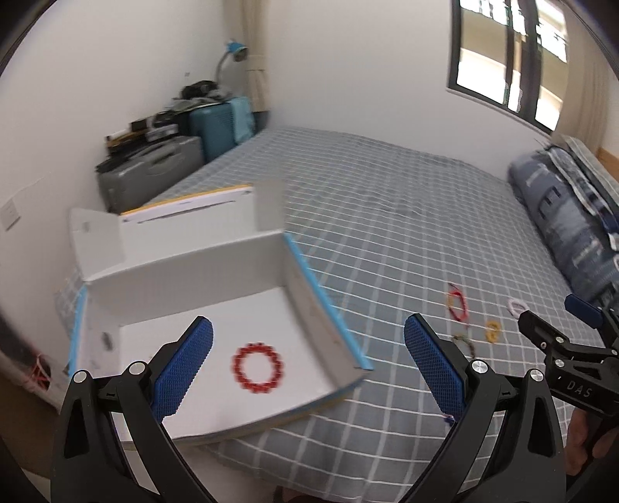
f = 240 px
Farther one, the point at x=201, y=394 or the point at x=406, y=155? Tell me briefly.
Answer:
It's the point at x=406, y=155.
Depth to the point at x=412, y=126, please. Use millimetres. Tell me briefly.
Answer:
Its depth is about 1011 mm.
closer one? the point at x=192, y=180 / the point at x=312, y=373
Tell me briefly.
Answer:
The point at x=312, y=373, it seems.
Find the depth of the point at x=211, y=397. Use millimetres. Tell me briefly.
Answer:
About 264 mm.
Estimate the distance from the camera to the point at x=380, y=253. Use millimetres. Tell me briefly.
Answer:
Maybe 526 mm.
